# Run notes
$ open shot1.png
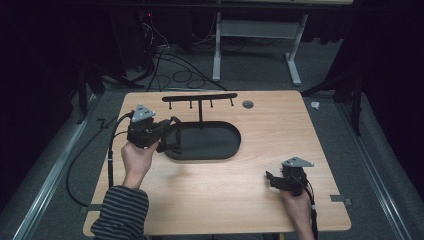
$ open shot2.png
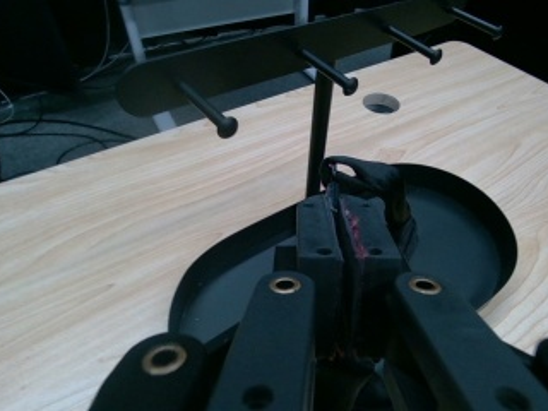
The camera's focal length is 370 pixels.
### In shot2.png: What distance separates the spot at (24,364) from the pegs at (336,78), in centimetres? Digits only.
28.4

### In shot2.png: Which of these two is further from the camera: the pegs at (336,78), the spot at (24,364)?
spot at (24,364)

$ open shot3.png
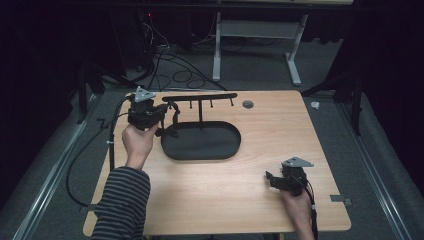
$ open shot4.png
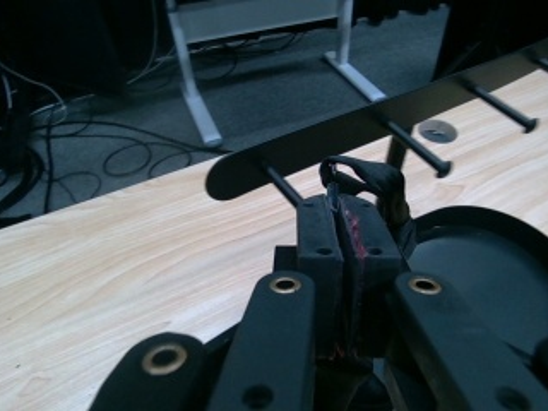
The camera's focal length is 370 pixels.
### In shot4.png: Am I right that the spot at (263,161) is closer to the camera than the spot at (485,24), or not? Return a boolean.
True

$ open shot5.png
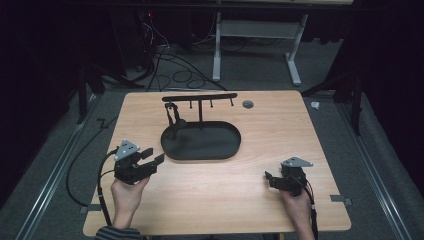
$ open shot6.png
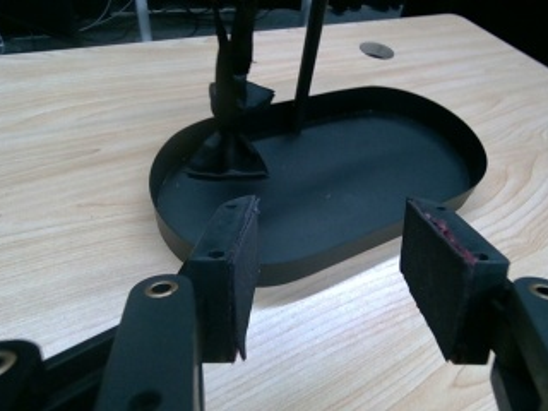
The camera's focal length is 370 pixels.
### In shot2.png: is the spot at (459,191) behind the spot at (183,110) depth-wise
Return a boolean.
False

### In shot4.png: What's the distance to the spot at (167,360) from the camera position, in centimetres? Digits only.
5.9

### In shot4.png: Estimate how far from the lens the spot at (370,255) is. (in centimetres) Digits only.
7.9

